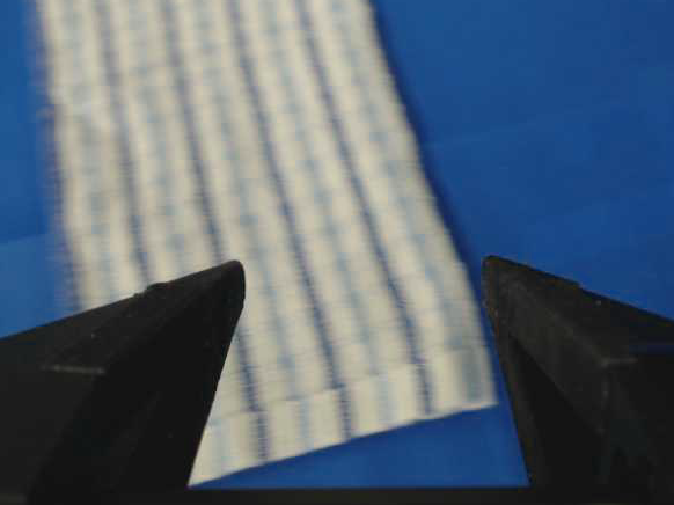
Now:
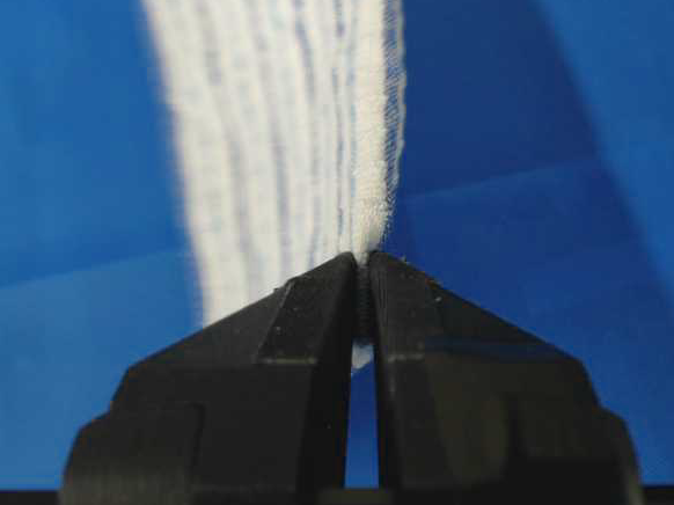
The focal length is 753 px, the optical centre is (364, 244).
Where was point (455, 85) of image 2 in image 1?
[457, 31]
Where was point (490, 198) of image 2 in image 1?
[497, 149]
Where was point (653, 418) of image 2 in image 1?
out of view
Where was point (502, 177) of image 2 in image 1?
[509, 127]
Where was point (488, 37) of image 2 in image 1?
out of view
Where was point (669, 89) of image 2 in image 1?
out of view
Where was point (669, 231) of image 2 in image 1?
out of view
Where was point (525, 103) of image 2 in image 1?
[532, 49]
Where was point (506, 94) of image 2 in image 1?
[512, 40]
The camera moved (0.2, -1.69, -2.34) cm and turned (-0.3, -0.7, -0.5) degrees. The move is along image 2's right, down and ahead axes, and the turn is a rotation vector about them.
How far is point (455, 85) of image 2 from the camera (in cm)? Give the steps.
Match in image 1: (457, 31)
Lens distortion: small
Corrected for the turn = (457, 31) rotated by (0.3, 0.7, 0.5) degrees = (468, 27)
Parallax in y = 27 − 85 = -58 px
Pixels from centre = 27 − 244 = -217 px
Depth = (focal length × move down − pixels from centre × move ahead) / parallax = (753 × (-1.69) − (-217) × (-2.34)) / (-58) = (-1272.57 − 507.78) / (-58) = -1780.35 / (-58) = 30.7 cm
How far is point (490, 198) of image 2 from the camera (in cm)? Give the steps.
Match in image 1: (497, 149)
Lens distortion: small
Corrected for the turn = (497, 149) rotated by (0.3, 0.7, 0.5) degrees = (507, 146)
Parallax in y = 146 − 198 = -52 px
Pixels from centre = 146 − 244 = -98 px
Depth = (focal length × move down − pixels from centre × move ahead) / parallax = (753 × (-1.69) − (-98) × (-2.34)) / (-52) = (-1272.57 − 229.32) / (-52) = -1501.89 / (-52) = 28.9 cm
